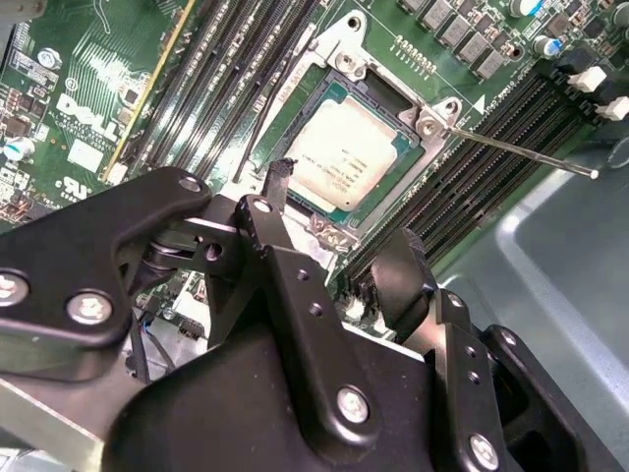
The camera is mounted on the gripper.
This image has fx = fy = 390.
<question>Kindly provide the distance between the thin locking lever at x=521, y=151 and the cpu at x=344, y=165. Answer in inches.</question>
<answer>2.8 inches</answer>
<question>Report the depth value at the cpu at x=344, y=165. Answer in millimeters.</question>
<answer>Roughly 176 millimeters from the viewpoint.</answer>
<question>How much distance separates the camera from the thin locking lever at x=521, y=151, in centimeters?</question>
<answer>That's 13.2 centimeters.</answer>
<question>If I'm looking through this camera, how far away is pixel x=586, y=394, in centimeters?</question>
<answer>Depth: 13.1 centimeters.</answer>
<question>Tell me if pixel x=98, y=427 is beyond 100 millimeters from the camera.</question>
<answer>no</answer>
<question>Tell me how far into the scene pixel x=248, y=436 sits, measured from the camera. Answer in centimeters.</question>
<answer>Looks like 5.7 centimeters.</answer>
